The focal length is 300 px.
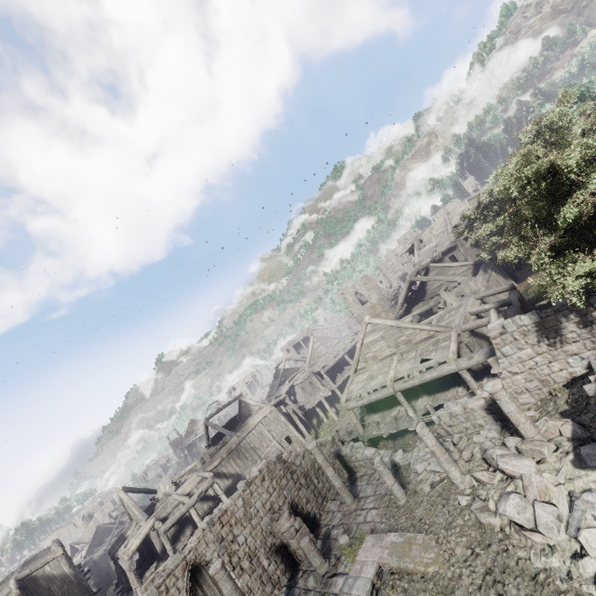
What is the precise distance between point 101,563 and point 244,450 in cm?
4929

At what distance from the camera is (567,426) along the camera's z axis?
9.52m

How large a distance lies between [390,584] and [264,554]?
679 cm

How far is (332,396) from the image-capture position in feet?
122

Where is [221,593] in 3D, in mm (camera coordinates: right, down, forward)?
(-3444, 13255, 13359)

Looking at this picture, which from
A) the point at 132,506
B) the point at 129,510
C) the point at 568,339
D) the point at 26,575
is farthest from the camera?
the point at 129,510

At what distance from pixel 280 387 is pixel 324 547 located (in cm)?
2871

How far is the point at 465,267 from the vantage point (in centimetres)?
2844

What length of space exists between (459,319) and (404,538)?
11.7 meters

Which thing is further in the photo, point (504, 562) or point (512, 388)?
point (512, 388)

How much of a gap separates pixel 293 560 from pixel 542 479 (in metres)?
13.0

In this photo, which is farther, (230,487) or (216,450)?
(216,450)

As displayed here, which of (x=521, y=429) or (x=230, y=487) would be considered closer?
(x=521, y=429)

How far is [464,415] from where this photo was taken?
1377 cm

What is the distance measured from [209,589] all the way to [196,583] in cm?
67

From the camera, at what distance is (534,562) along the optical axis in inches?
316

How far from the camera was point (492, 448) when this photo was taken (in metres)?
11.2

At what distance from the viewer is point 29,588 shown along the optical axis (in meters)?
18.7

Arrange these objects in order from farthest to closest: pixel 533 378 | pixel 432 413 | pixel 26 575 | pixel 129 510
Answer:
pixel 129 510, pixel 26 575, pixel 432 413, pixel 533 378

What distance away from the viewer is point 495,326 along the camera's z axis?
40.5 ft

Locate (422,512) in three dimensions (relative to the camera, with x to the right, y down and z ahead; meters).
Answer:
(5.27, 9.11, 12.64)

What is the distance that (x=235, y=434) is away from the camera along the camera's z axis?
29.6m

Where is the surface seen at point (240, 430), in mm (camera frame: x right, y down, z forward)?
(-5688, 13178, 29594)
